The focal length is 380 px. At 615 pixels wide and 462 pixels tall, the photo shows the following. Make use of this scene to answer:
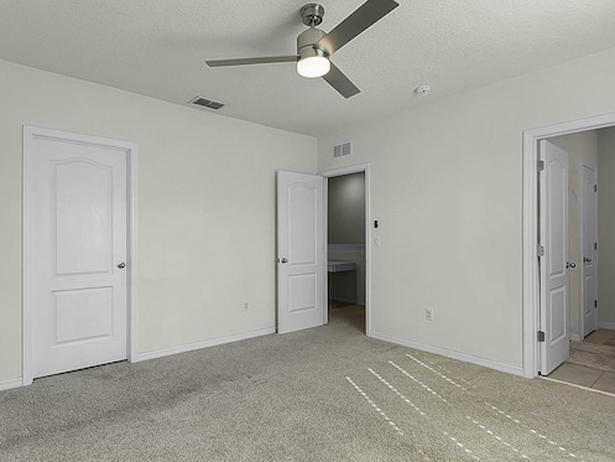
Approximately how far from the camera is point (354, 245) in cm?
683

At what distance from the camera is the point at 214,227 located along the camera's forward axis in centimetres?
430

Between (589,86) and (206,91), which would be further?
(206,91)

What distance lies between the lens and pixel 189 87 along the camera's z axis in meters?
3.51

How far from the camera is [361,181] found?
6771 mm

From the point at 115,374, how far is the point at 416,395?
8.36 feet

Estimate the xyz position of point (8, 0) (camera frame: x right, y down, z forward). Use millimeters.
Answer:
(-1787, -1373, 2154)

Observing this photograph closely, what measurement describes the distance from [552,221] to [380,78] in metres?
2.00

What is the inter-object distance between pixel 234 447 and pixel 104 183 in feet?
8.67

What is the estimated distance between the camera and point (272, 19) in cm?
240

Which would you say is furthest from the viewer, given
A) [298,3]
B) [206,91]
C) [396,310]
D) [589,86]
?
[396,310]

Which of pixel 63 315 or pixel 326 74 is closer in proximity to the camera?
pixel 326 74

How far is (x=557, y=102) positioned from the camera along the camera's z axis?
3207mm

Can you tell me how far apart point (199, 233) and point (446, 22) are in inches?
118

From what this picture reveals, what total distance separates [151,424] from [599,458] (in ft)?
8.55

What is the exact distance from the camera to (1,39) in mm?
2579

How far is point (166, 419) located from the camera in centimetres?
253

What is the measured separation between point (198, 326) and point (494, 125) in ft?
11.7

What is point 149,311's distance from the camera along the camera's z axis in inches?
148

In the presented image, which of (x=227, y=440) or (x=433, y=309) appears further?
(x=433, y=309)

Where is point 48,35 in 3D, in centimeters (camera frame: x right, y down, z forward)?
(-182, -137, 255)

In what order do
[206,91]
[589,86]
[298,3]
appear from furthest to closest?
[206,91], [589,86], [298,3]

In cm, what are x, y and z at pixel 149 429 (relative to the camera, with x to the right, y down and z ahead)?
(-101, 126, 239)
